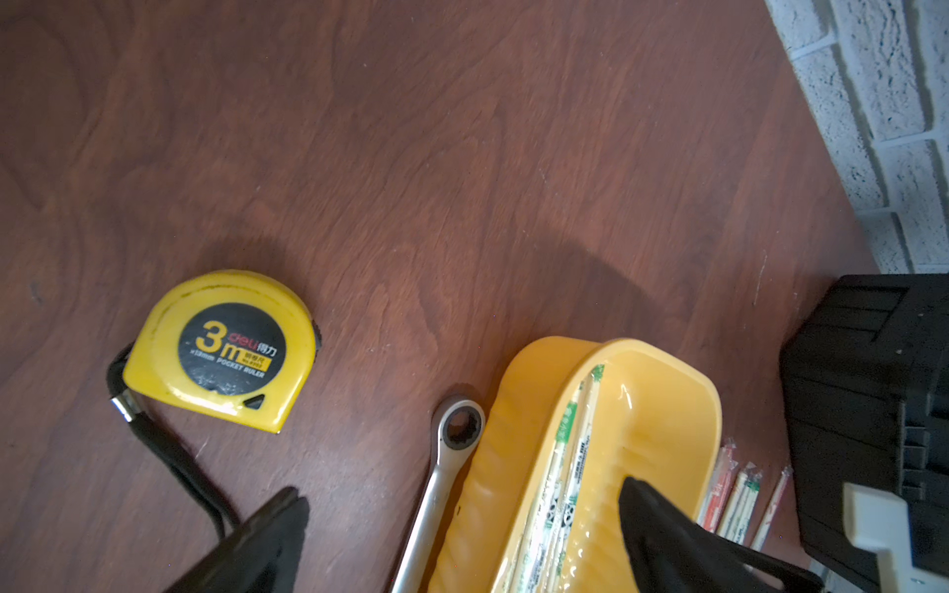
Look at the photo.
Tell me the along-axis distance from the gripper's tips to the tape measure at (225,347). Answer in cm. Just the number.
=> 4.3
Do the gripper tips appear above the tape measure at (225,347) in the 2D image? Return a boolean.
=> false
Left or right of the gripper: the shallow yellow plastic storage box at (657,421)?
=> right
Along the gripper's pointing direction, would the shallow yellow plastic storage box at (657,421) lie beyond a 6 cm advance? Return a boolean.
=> true
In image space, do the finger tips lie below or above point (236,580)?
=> above
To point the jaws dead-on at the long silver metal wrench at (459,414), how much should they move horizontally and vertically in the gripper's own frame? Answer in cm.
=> left 0.6 / down 6.3
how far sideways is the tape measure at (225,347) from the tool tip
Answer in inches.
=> left 3.7
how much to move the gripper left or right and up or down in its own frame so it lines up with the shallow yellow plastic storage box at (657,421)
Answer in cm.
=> right 13.9 / down 9.6
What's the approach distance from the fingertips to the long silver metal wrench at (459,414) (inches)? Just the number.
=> 3.6
